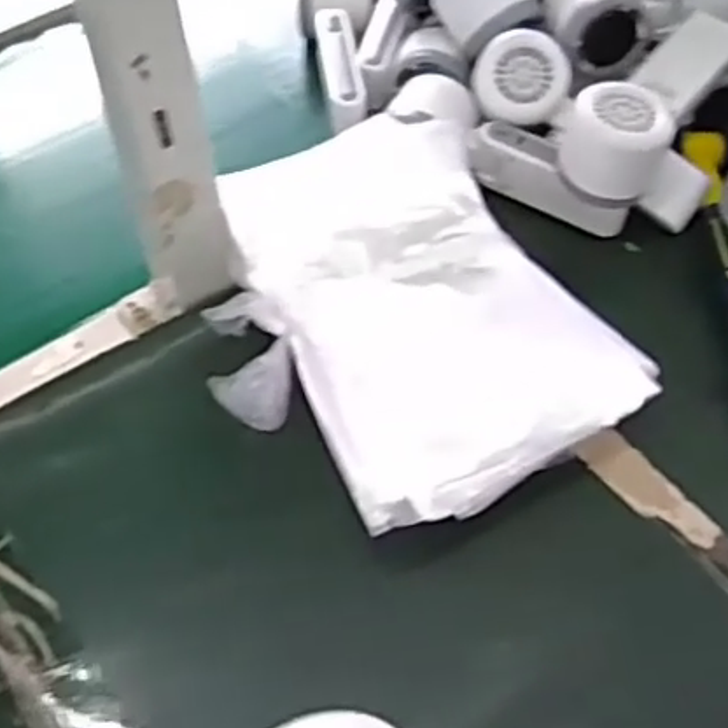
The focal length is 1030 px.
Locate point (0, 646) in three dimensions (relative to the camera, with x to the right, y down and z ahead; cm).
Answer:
(-17.5, 13.6, 50.0)

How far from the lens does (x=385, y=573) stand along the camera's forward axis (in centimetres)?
54.0

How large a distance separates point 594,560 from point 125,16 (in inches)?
13.80

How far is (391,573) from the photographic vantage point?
0.540 m

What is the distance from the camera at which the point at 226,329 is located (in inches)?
22.41

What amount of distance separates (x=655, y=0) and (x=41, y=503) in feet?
1.638

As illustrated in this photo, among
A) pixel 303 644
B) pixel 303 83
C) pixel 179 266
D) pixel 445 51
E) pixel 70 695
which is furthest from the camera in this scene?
pixel 303 83

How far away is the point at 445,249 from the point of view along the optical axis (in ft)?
1.885

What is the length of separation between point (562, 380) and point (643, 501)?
3.10 inches

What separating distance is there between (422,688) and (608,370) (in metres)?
0.191

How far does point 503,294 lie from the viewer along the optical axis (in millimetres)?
569

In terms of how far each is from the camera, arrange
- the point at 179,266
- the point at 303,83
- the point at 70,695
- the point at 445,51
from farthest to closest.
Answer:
the point at 303,83 → the point at 445,51 → the point at 179,266 → the point at 70,695

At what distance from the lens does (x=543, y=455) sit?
1.711ft

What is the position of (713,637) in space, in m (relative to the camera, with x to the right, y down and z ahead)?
(0.172, 0.135, 0.507)

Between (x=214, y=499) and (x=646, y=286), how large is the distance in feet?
0.970

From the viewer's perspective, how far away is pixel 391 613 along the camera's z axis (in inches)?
21.06

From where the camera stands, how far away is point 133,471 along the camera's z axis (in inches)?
21.91

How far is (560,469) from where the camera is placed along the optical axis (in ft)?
1.835

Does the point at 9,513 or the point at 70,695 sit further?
the point at 9,513

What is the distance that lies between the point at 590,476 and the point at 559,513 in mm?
28

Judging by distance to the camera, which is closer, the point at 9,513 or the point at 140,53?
the point at 140,53

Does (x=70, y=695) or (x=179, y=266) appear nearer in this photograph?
(x=70, y=695)

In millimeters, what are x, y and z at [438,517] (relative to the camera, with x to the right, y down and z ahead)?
(36, 74, 500)
